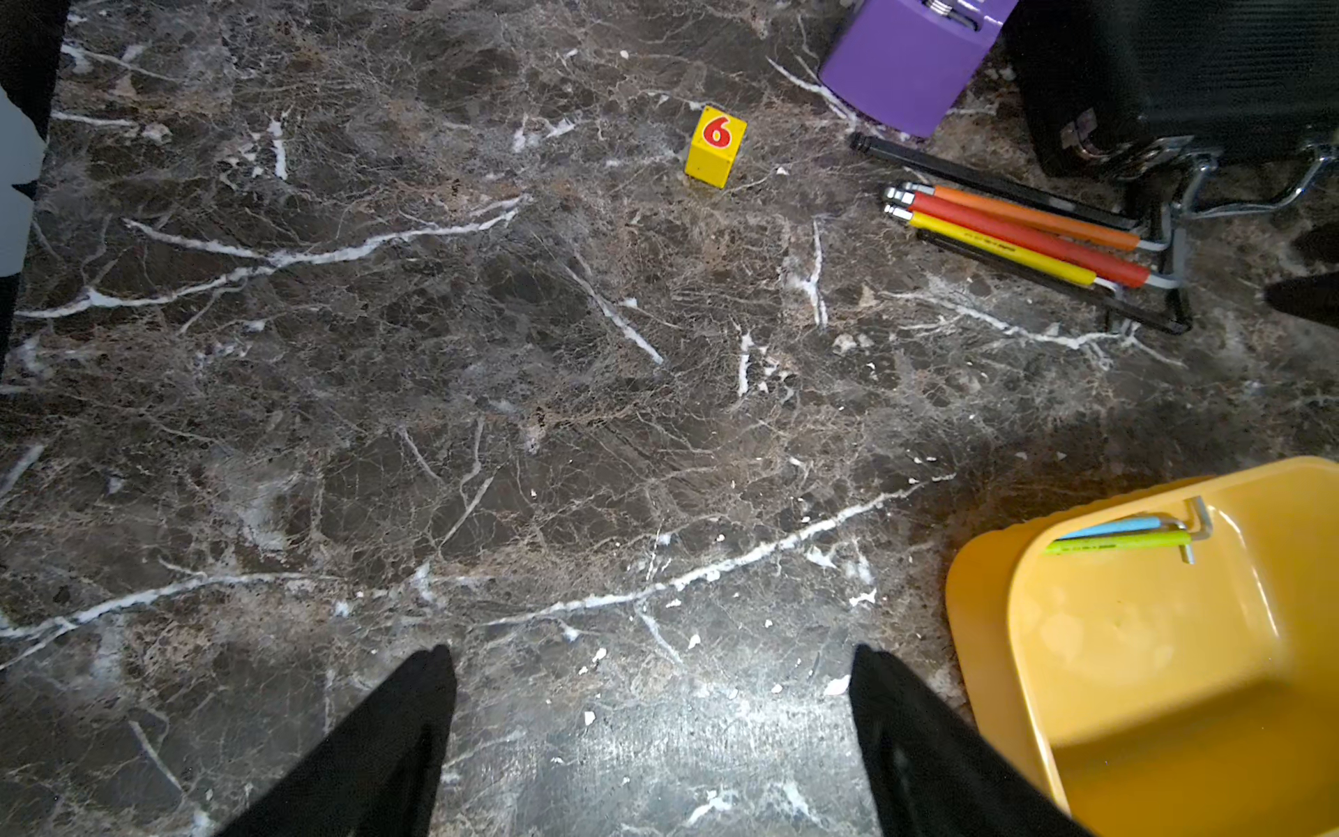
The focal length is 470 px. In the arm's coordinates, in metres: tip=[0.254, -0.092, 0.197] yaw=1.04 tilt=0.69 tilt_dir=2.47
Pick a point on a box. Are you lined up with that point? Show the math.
Box: pixel (1137, 642)
Spot straight below the gripper: (625, 569)
Error right in the image ≈ 0.320 m
Error up in the image ≈ -0.048 m
Image right, in the arm's axes = (cos(yaw), sin(yaw)) = (cos(1.04), sin(1.04)) = (0.506, 0.862)
Image up, in the arm's axes = (-sin(yaw), cos(yaw)) = (-0.862, 0.506)
Move = error right × image right + error up × image up = 0.320 × (0.506, 0.862) + (-0.048) × (-0.862, 0.506) = (0.203, 0.252) m
New position = tip + move = (0.254, -0.092) + (0.203, 0.252) = (0.457, 0.160) m
Length of the move = √(0.203² + 0.252²) = 0.324 m
Lined up (within 0.02 m)? 0.324 ≥ 0.02, so no
